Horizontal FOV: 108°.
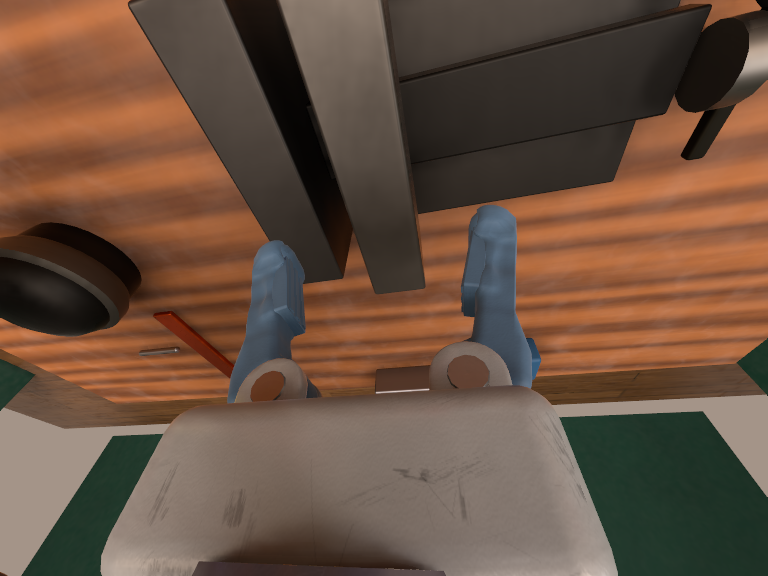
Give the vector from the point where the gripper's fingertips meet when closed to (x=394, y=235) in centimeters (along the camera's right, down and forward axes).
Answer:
(0.8, -1.0, 3.5)

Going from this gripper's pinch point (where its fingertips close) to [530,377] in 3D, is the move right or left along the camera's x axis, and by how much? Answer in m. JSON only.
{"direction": "right", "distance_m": 0.035}

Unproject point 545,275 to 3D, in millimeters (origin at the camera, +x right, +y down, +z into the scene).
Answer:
(187, -15, 327)

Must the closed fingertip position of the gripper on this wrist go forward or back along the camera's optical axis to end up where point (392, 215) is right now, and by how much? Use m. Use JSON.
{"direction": "forward", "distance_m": 0.026}

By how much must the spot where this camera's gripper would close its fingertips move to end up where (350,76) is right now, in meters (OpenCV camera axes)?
(-0.011, -0.061, -0.015)

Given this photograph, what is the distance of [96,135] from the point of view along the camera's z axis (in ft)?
0.765

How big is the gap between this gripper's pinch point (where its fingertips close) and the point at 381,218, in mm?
33

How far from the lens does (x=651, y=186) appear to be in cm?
24.9

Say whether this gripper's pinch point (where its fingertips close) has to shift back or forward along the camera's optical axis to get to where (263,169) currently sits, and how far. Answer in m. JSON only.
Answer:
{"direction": "forward", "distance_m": 0.034}

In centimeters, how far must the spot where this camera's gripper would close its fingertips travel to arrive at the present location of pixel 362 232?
3.8

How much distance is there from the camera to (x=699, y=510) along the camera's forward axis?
6.826 ft

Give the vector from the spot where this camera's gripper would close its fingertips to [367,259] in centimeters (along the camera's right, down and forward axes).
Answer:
(-0.8, 0.2, 4.8)

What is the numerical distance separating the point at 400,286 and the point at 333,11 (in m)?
0.132

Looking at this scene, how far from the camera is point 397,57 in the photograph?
6.98 inches

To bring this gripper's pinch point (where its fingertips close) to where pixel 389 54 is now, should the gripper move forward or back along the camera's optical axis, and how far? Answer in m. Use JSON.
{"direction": "back", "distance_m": 0.020}

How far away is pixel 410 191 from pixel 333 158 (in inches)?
1.54

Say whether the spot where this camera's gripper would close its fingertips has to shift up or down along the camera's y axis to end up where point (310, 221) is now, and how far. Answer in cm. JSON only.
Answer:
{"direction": "up", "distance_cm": 2.3}

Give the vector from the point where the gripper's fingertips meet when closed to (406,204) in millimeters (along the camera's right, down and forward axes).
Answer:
(13, -23, 21)

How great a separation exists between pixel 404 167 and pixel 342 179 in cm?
3.0

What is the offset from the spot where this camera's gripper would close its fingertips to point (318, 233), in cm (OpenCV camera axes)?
(-4.1, -1.7, 6.3)
